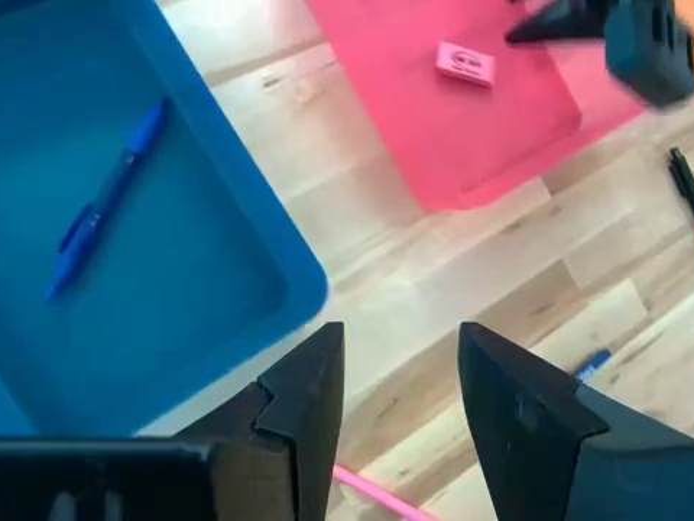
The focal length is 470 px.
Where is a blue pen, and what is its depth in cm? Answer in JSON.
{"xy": [78, 243], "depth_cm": 26.9}
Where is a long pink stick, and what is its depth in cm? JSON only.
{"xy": [344, 476], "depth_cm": 30.3}
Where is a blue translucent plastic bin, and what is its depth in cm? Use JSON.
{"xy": [36, 78], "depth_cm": 27.8}
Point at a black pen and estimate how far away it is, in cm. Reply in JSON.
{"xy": [683, 175], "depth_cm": 40.2}
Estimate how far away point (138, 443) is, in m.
0.04
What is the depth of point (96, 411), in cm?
27.1
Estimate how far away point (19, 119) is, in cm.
27.4
